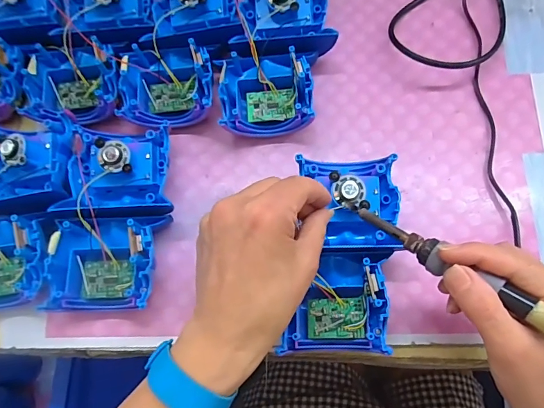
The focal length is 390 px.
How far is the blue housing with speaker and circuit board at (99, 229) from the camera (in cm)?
32.2
